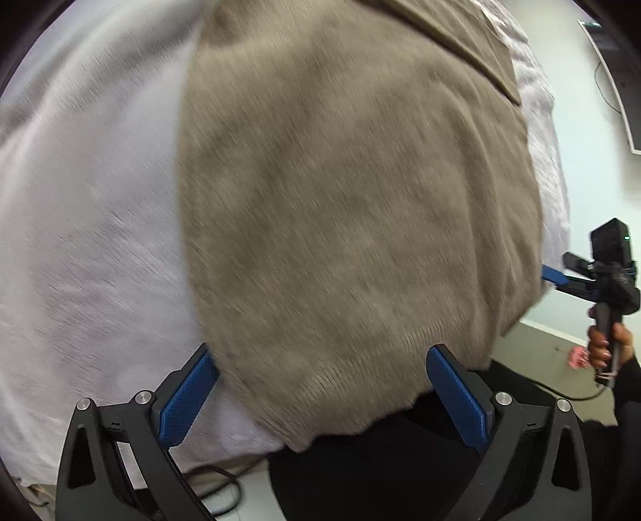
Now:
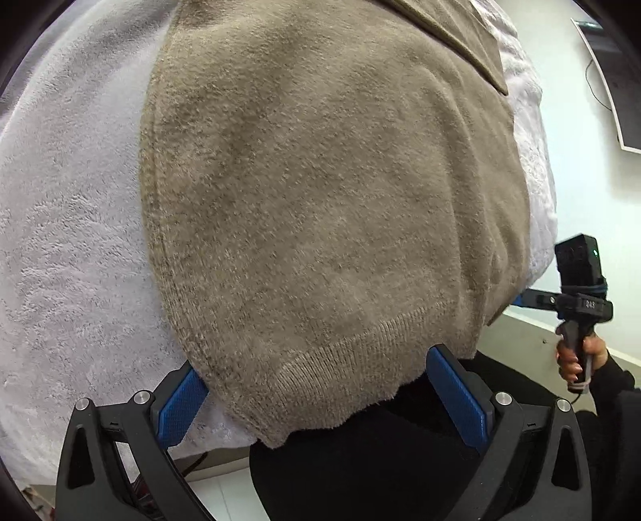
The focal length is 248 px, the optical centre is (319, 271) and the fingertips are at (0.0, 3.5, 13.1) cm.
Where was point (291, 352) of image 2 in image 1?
[320, 365]
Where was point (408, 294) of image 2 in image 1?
[428, 310]
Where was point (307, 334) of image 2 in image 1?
[335, 348]
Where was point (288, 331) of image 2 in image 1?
[318, 346]
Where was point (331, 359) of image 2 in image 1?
[358, 371]
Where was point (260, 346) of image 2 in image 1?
[290, 360]
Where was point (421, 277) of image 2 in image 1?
[441, 293]
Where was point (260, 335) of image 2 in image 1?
[290, 349]
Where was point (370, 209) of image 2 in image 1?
[395, 230]
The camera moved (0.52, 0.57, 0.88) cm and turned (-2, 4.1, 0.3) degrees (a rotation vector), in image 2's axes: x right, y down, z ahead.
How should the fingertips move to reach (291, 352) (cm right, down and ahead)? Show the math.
Same point in image 1: (320, 365)
Lens distortion: too large to triangulate
Estimated depth ≈ 11.8 cm
Right of the camera ≈ -1.4 cm
Down from the camera ≈ 4.0 cm
From the fingertips = (right, down, depth) − fingertips = (-1.4, 4.0, 11.8) − (0.0, 3.5, 13.1) = (-1.4, 0.5, -1.3) cm
Between the fingers? yes
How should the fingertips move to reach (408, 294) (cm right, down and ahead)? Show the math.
Same point in image 1: (428, 310)
Lens distortion: small
Corrected for the turn = (428, 310) rotated by (2, -4.1, -0.3) degrees = (407, 300)
Disparity in y = 300 − 294 = 6 px, too small to triangulate
Estimated depth ≈ 13.8 cm
Right of the camera ≈ 5.2 cm
Down from the camera ≈ 1.4 cm
From the fingertips = (right, down, depth) − fingertips = (5.2, 1.4, 13.8) − (0.0, 3.5, 13.1) = (5.2, -2.1, 0.7) cm
Between the fingers? no
